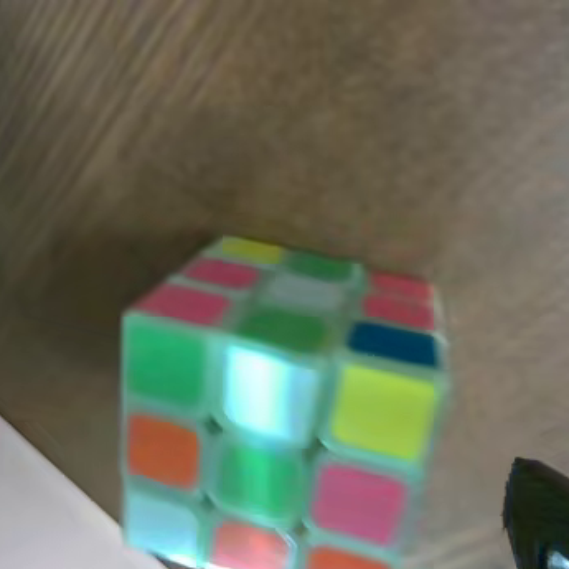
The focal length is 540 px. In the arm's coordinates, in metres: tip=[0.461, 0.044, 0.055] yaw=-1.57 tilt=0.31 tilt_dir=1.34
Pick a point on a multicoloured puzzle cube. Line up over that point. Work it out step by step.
Multicoloured puzzle cube: pixel (286, 376)
Going straight down, the gripper lands at: (228, 465)
Gap right in the image ≈ 0.010 m
Gap up in the image ≈ 0.021 m
Image right, in the arm's axes = (cos(yaw), sin(yaw)) = (cos(-1.57), sin(-1.57)) = (0.001, -1.000)
Image up, in the arm's axes = (-sin(yaw), cos(yaw)) = (1.000, 0.001)
Move = gap right × image right + gap up × image up = 0.010 × (0.001, -1.000) + 0.021 × (1.000, 0.001) = (0.021, -0.010) m
New position = tip + move = (0.461, 0.044) + (0.021, -0.010) = (0.482, 0.034) m
Distance to move = √(0.021² + (-0.010)²) = 0.023 m
Lined up to begin with (within 0.02 m)? 0.023 ≥ 0.02, so no
